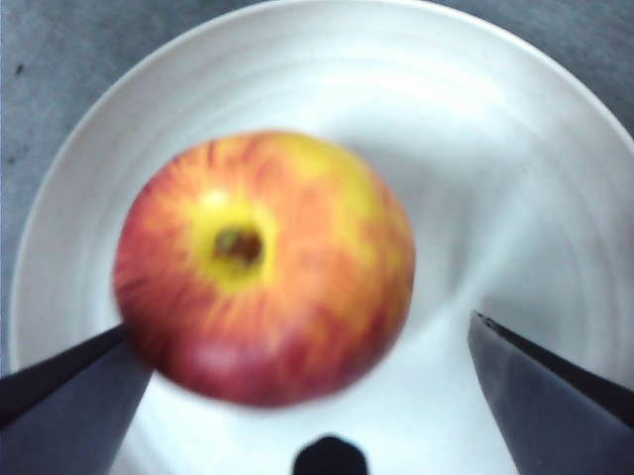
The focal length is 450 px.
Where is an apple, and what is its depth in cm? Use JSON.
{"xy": [263, 277], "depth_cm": 9.0}
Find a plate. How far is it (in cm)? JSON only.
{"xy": [507, 163], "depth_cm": 13.8}
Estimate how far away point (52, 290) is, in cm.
16.2
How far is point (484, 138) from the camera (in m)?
0.14
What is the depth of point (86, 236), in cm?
16.6
